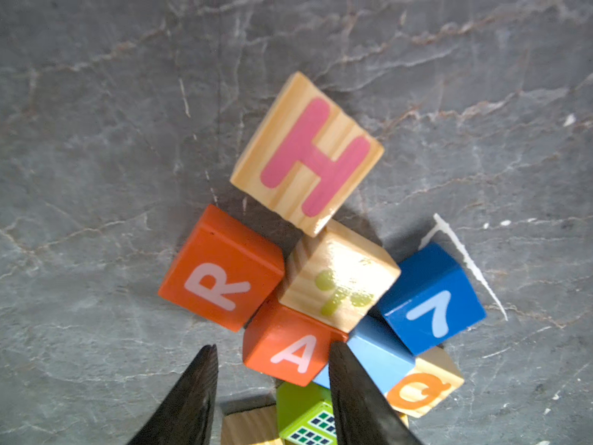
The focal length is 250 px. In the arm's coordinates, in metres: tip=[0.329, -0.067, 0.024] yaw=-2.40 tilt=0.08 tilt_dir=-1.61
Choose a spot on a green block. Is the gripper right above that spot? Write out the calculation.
Green block: at (305, 411)
Going straight down, the gripper lands at: (273, 361)
Error right in the image ≈ 0.012 m
Error up in the image ≈ -0.026 m
Image right, in the arm's axes = (cos(yaw), sin(yaw)) = (cos(-2.40), sin(-2.40)) = (-0.737, -0.675)
Image up, in the arm's axes = (-sin(yaw), cos(yaw)) = (0.675, -0.737)
Move = error right × image right + error up × image up = 0.012 × (-0.737, -0.675) + (-0.026) × (0.675, -0.737) = (-0.026, 0.011) m
New position = tip + move = (0.329, -0.067) + (-0.026, 0.011) = (0.303, -0.056) m
Length of the move = √((-0.026)² + 0.011²) = 0.028 m
Lined up (within 0.02 m)? 0.028 ≥ 0.02, so no
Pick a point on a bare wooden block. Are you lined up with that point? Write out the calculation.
Bare wooden block: at (249, 432)
Going straight down, the gripper lands at: (273, 361)
Error right in the image ≈ -0.011 m
Error up in the image ≈ -0.054 m
Image right, in the arm's axes = (cos(yaw), sin(yaw)) = (cos(-2.40), sin(-2.40)) = (-0.737, -0.675)
Image up, in the arm's axes = (-sin(yaw), cos(yaw)) = (0.675, -0.737)
Move = error right × image right + error up × image up = -0.011 × (-0.737, -0.675) + (-0.054) × (0.675, -0.737) = (-0.028, 0.047) m
New position = tip + move = (0.329, -0.067) + (-0.028, 0.047) = (0.301, -0.020) m
Length of the move = √((-0.028)² + 0.047²) = 0.055 m
Lined up (within 0.02 m)? 0.055 ≥ 0.02, so no
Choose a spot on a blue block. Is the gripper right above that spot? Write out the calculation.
Blue block: at (429, 307)
Going straight down, the gripper lands at: (273, 361)
Error right in the image ≈ 0.054 m
Error up in the image ≈ 0.022 m
Image right, in the arm's axes = (cos(yaw), sin(yaw)) = (cos(-2.40), sin(-2.40)) = (-0.737, -0.675)
Image up, in the arm's axes = (-sin(yaw), cos(yaw)) = (0.675, -0.737)
Move = error right × image right + error up × image up = 0.054 × (-0.737, -0.675) + 0.022 × (0.675, -0.737) = (-0.025, -0.053) m
New position = tip + move = (0.329, -0.067) + (-0.025, -0.053) = (0.304, -0.120) m
Length of the move = √((-0.025)² + (-0.053)²) = 0.059 m
Lined up (within 0.02 m)? 0.059 ≥ 0.02, so no
